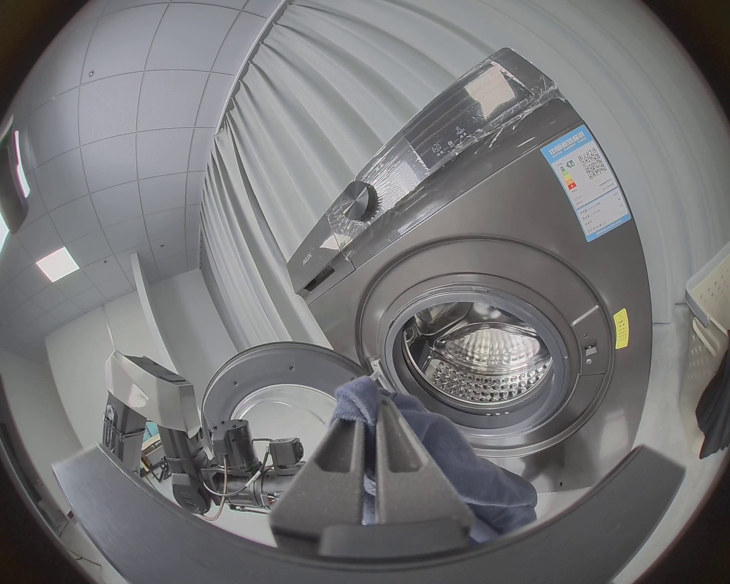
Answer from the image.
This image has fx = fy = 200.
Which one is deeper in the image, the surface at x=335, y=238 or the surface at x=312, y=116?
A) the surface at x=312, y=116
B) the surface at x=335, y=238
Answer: A
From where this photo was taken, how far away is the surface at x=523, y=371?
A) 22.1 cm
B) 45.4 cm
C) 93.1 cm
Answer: B
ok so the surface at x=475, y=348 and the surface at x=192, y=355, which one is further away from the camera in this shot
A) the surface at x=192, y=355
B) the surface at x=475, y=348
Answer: A
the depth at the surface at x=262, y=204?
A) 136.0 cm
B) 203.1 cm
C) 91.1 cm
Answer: A
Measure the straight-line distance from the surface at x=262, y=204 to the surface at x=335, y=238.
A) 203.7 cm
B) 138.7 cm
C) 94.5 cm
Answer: B
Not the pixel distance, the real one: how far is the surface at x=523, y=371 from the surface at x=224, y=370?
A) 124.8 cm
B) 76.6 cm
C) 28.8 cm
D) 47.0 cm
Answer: B
